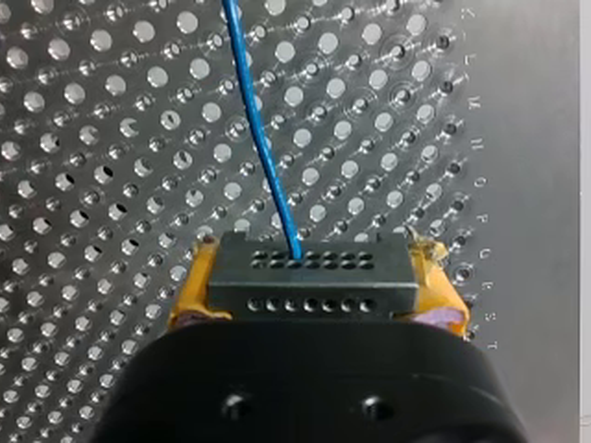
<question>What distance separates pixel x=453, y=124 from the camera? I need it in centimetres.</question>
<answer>29.0 centimetres</answer>
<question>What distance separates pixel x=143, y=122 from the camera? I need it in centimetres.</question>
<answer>28.3 centimetres</answer>
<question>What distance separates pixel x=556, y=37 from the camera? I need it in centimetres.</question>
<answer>27.3 centimetres</answer>
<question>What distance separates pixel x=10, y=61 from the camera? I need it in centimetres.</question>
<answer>26.5 centimetres</answer>
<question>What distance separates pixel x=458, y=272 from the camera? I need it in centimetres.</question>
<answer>32.3 centimetres</answer>
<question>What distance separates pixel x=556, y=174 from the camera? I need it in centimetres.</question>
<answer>29.9 centimetres</answer>
